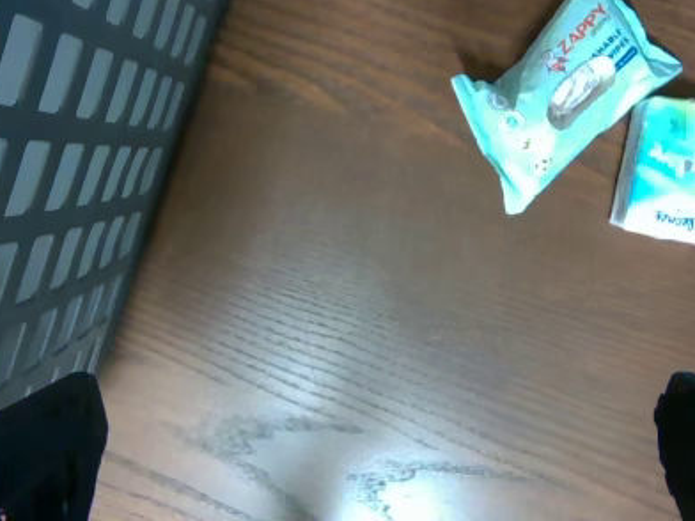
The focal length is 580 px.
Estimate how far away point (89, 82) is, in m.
0.21
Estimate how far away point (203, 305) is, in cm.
35.7
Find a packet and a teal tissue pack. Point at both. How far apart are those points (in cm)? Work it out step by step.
Packet: pixel (593, 66), depth ≈ 29.7 cm
Teal tissue pack: pixel (683, 137), depth ≈ 30.4 cm
Difference across the image ≈ 6.2 cm
Depth difference = 30.4 - 29.7 = 0.7 cm
Total distance = sqrt(difference across the image^2 + depth difference^2) = sqrt(6.2^2 + 0.7^2) = 6.2 cm
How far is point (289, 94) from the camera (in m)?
0.35
